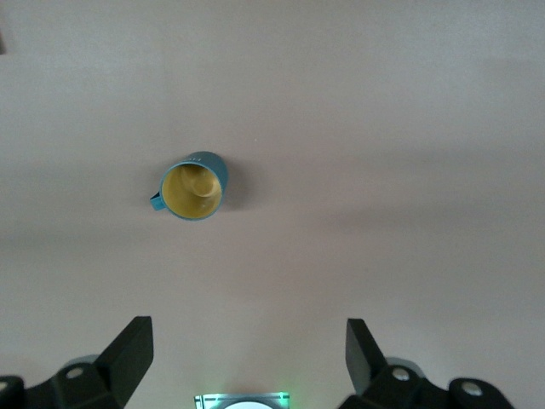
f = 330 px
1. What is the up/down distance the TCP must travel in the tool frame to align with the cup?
1.8 inches up
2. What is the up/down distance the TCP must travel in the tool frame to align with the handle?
1.1 inches up
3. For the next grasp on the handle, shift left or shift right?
left
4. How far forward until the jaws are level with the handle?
about 11.7 inches
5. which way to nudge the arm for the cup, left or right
left
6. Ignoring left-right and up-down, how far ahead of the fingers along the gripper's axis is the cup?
about 14.9 inches
